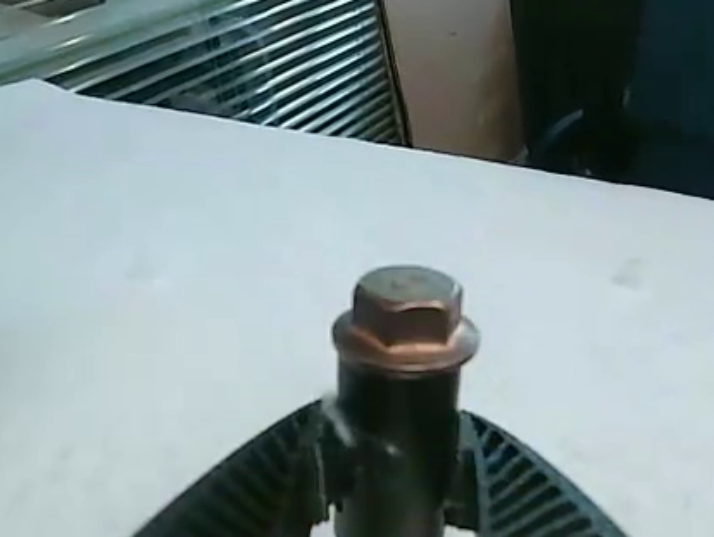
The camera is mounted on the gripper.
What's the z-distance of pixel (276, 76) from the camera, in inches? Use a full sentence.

Seen from the camera, pixel (276, 76) lies at a depth of 39.5 inches.

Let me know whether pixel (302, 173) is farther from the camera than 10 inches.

Yes

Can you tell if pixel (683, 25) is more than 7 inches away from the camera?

Yes

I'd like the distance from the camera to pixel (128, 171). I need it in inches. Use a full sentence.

In this image, the depth of pixel (128, 171) is roughly 20.8 inches.

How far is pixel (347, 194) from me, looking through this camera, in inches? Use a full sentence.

The range from the camera to pixel (347, 194) is 18.5 inches.

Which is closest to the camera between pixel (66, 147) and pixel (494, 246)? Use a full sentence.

Comparing pixel (66, 147) with pixel (494, 246), the nearer to the camera is pixel (494, 246).

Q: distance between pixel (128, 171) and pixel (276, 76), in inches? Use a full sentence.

Measured in 3D, the distance from pixel (128, 171) to pixel (276, 76) is 20.0 inches.

